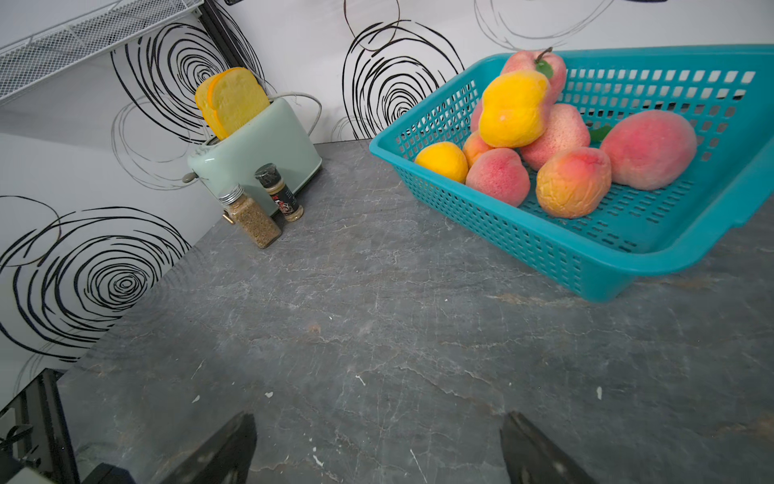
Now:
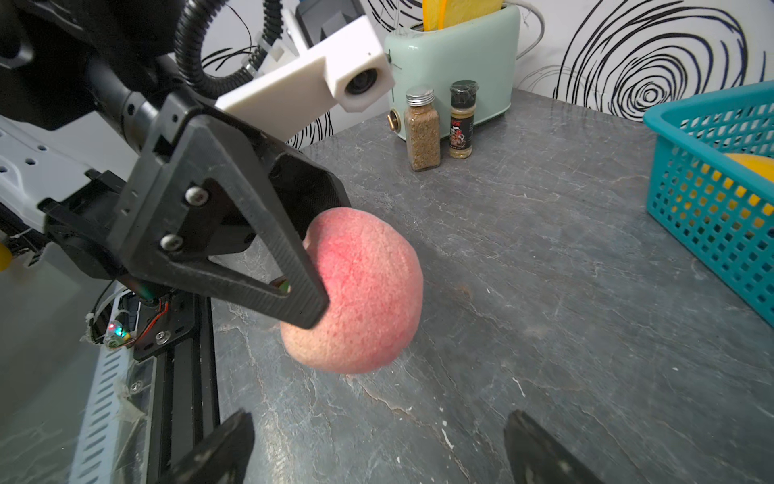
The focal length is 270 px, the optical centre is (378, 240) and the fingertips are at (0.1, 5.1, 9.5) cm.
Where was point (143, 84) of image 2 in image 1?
out of view
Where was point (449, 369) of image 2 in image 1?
[311, 401]
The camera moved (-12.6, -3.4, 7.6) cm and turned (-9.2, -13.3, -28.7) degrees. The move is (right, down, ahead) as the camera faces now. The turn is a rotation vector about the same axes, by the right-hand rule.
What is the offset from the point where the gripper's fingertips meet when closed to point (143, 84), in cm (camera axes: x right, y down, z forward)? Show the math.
In image 1: out of view, so can't triangulate
Depth ≈ 14.3 cm
Right of the camera ≈ -12.5 cm
Down from the camera ≈ -7.8 cm
Offset = (right, down, depth) - fingertips = (-12.5, -7.8, 14.3) - (0.1, 5.1, 9.5) = (-12.6, -12.9, 4.8) cm
Would closing now pinch that exact spot? no
